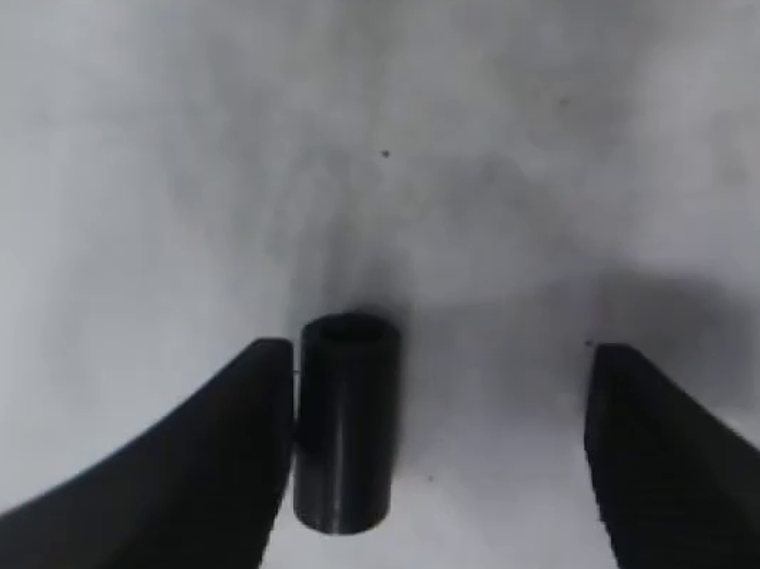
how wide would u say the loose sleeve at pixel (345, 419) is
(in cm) approx. 1.8 centimeters
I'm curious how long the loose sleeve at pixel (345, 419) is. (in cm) approx. 3.8 centimeters
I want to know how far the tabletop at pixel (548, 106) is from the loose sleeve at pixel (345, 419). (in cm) approx. 6.4 centimeters
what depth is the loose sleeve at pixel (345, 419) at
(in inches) approx. 4.8 inches
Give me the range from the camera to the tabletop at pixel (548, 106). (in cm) approx. 12.1 centimeters
